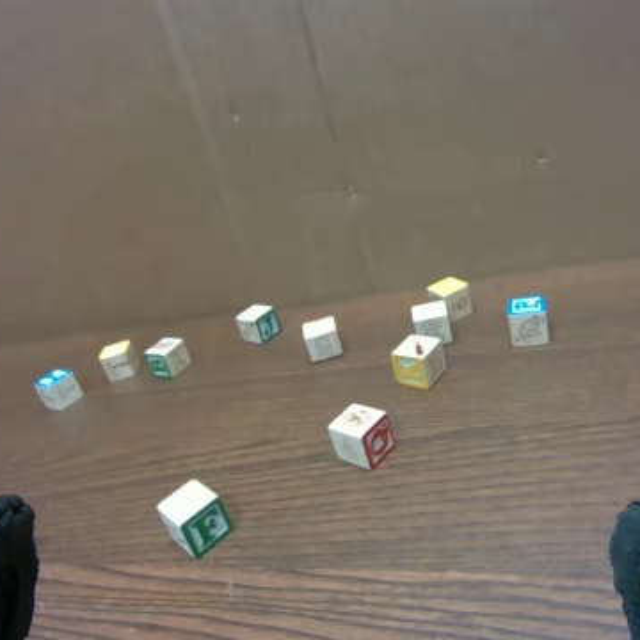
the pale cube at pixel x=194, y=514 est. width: 3.5 cm
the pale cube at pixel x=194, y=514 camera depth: 34.7 cm
